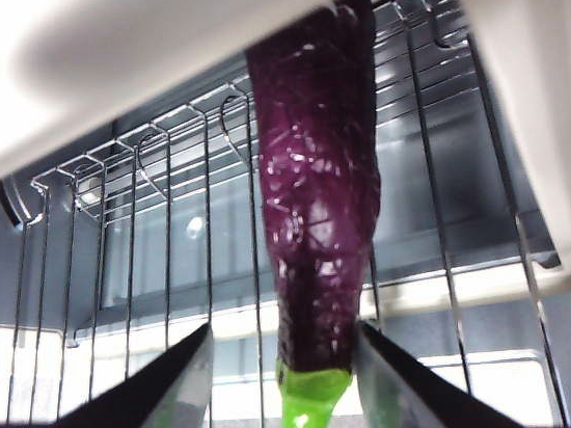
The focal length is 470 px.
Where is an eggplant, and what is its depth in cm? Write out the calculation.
Pixel: (320, 214)
Edges: (265, 229), (376, 225)
Size in pixels = √((376 - 265)² + (229 - 225)²) = 111 px
Physical size ≈ 2.7 cm
Distance from the camera = focal length × physical size / size in pixels = 470 × 2.7 / 111 = 11.4 cm
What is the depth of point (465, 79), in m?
0.196
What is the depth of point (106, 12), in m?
0.075
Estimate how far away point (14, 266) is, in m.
0.268
